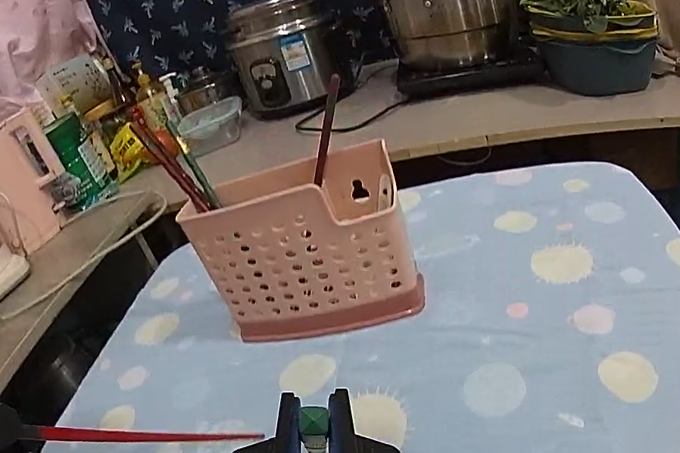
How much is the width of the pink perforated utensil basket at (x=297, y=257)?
18.0 centimetres
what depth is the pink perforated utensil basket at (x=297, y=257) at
39.0 centimetres
